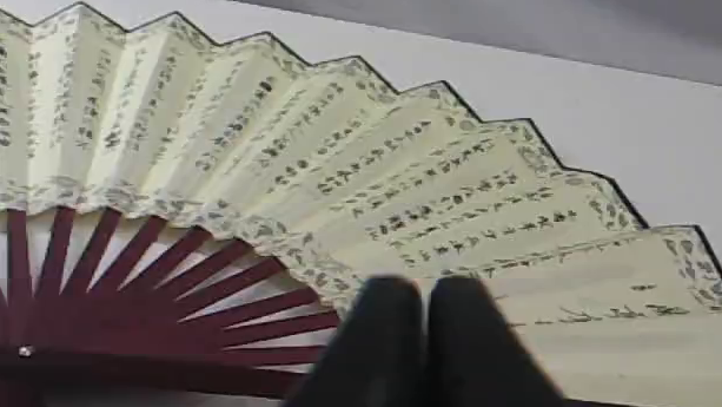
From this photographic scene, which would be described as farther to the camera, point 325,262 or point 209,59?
point 209,59

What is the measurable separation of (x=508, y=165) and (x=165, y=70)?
18.9 cm

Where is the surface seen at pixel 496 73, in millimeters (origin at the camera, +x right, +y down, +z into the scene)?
(83, -79, 651)

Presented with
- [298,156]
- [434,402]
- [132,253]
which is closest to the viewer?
[434,402]

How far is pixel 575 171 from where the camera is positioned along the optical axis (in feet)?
1.831

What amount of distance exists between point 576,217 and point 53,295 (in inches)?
9.48

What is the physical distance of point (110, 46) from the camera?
0.595m

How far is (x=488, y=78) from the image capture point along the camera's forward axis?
0.643m

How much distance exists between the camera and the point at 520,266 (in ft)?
1.558

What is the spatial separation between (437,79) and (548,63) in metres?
0.097

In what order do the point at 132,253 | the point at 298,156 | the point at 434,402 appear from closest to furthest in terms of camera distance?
the point at 434,402 < the point at 132,253 < the point at 298,156

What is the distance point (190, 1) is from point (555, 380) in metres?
0.370

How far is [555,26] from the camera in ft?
4.592

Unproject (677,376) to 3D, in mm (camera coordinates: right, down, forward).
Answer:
(126, 68, 429)

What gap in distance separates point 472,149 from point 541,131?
63mm

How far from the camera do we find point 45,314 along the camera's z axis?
0.410 metres

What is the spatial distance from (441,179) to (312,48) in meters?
0.160

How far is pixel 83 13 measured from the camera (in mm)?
614

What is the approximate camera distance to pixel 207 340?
0.399 meters

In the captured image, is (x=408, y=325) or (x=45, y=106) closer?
(x=408, y=325)

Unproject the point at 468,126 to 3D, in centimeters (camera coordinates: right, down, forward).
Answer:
(5.7, -4.1, 57.1)

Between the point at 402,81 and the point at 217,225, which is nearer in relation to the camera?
the point at 217,225

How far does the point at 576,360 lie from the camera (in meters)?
0.427
